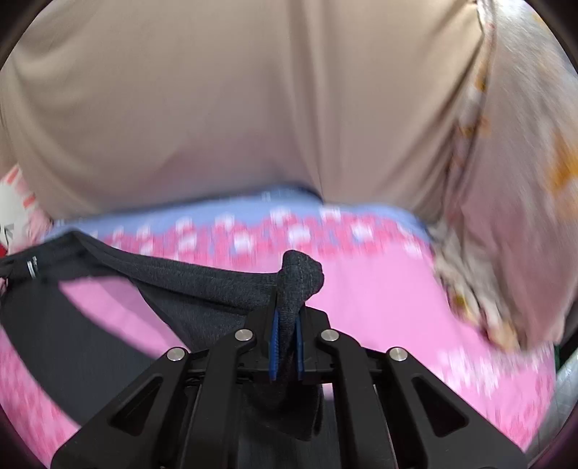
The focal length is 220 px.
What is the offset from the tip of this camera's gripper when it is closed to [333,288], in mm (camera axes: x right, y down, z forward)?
(56, 31, 140)

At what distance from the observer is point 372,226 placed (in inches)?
14.22

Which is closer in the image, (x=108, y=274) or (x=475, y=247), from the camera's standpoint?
(x=475, y=247)

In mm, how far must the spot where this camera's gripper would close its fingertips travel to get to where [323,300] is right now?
141

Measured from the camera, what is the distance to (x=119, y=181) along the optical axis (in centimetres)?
36.1

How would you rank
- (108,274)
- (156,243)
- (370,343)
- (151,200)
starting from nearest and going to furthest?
1. (370,343)
2. (108,274)
3. (156,243)
4. (151,200)

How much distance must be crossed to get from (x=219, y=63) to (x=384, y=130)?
10.78 inches

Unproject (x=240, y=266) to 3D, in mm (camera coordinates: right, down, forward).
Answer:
(-69, 46, 312)

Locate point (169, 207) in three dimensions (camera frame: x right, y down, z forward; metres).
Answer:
(-0.274, -0.064, 0.460)

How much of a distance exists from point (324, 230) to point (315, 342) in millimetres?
295

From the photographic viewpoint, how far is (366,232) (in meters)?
0.350

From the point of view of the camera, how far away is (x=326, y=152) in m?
0.340

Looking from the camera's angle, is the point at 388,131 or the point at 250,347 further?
the point at 388,131

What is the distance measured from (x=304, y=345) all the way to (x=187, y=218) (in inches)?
16.32

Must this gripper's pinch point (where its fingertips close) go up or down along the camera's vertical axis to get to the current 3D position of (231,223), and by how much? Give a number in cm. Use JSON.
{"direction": "up", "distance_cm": 5.8}

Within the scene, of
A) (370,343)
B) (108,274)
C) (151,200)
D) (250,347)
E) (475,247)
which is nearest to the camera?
(250,347)

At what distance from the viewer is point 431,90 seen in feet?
0.792

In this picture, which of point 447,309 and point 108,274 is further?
point 108,274

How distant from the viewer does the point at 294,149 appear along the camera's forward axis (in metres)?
0.360

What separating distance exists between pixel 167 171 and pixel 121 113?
15.0cm

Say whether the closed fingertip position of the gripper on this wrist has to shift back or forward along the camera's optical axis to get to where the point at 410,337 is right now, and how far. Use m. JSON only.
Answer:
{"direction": "forward", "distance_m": 0.070}

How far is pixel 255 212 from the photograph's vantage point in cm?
41.7

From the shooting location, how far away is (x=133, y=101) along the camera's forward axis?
24.9 cm

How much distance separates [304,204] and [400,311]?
0.884 ft

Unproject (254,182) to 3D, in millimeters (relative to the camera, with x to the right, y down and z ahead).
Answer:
(-69, -106, 437)

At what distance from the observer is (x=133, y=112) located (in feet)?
0.862

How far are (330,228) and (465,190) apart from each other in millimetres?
247
